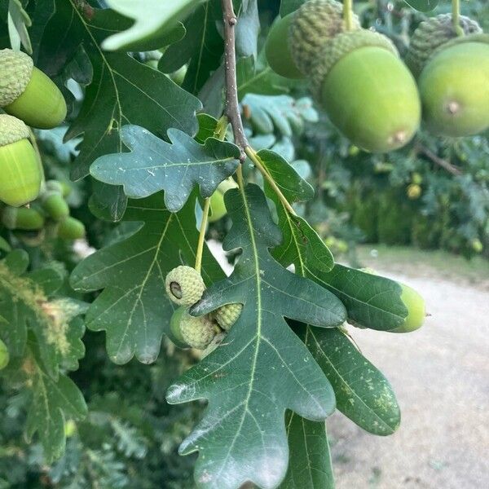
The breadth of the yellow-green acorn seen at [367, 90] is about 1.8 centimetres.
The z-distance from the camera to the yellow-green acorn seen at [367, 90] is 19.4 centimetres.
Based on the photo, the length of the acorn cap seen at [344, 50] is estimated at 1.7 centimetres.
